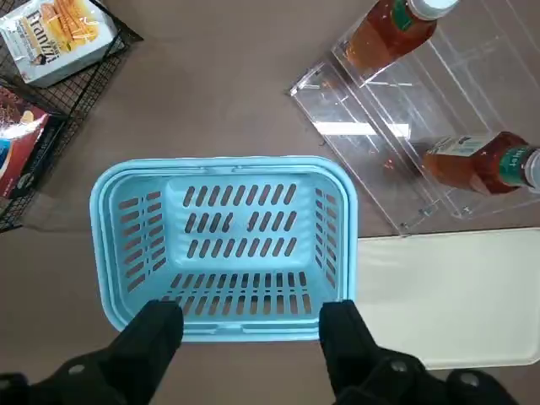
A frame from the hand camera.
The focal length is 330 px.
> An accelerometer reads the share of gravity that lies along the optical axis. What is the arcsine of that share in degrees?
81
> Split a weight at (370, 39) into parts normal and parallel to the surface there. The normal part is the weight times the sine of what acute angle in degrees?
0
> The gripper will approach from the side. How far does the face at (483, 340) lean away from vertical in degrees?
90
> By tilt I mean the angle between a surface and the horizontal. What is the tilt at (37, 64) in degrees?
4
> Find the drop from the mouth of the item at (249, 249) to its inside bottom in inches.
7
